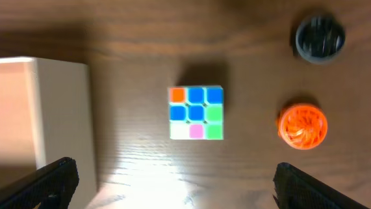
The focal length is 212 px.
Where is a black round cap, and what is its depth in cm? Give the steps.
Pixel: (320, 37)
Edge pixels: (302, 22), (335, 55)
Apparent size = sqrt((335 - 302)**2 + (55 - 22)**2) = 47 px
True size ~ 5.2 cm
Depth = focal length * true size / apparent size = 212 * 5.2 / 47 = 23.5 cm
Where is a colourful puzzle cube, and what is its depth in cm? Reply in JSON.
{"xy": [196, 112], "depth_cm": 22.2}
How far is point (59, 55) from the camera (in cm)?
29.1
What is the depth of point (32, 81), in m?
0.19
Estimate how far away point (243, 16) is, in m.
0.26
